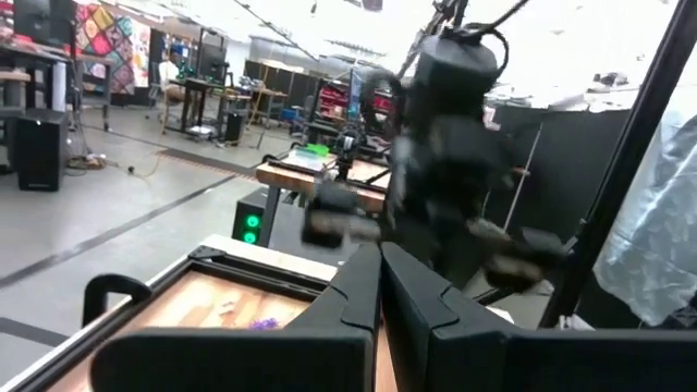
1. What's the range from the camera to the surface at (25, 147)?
~2774mm
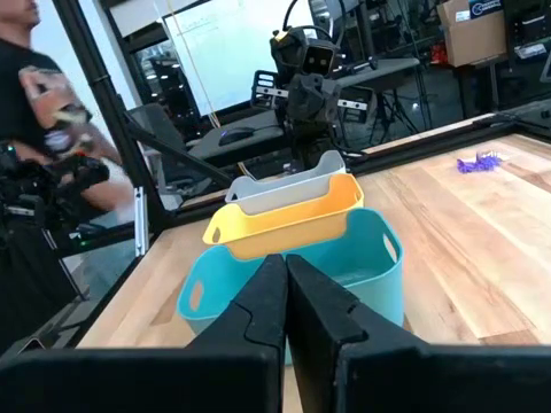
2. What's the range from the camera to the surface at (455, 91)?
~3283mm
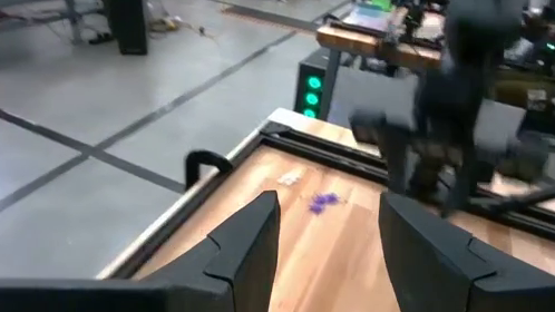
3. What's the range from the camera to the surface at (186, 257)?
~67mm
